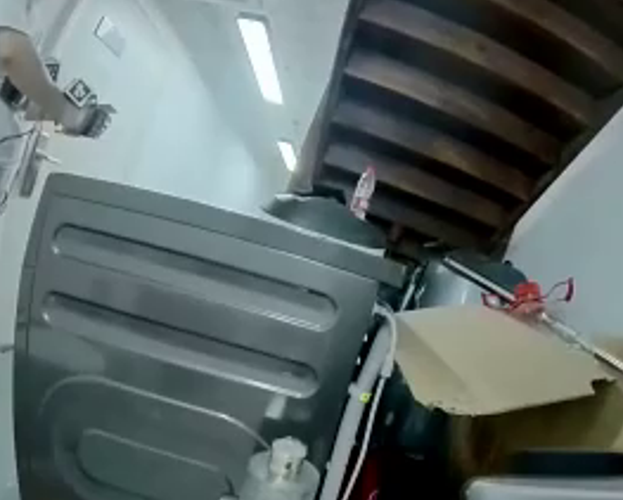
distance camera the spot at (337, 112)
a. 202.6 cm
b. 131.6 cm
a.
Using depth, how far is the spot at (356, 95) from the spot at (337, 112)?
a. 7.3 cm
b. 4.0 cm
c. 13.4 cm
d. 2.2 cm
c.
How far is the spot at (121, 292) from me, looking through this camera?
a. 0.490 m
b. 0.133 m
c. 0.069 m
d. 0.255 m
a.
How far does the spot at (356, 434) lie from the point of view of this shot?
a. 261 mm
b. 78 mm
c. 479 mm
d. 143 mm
c.
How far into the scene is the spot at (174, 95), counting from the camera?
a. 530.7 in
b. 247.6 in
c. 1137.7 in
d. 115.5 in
d.
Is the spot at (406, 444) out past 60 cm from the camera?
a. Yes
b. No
a.
